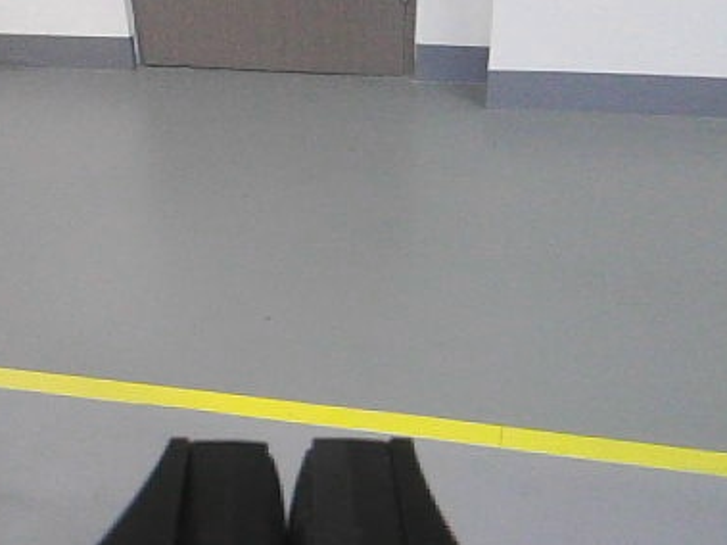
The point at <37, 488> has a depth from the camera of 1.4 meters.
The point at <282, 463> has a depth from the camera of 1.4 meters.
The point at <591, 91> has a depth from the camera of 2.6 meters.
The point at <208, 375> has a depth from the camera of 1.6 meters.
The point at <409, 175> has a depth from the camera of 2.3 meters.
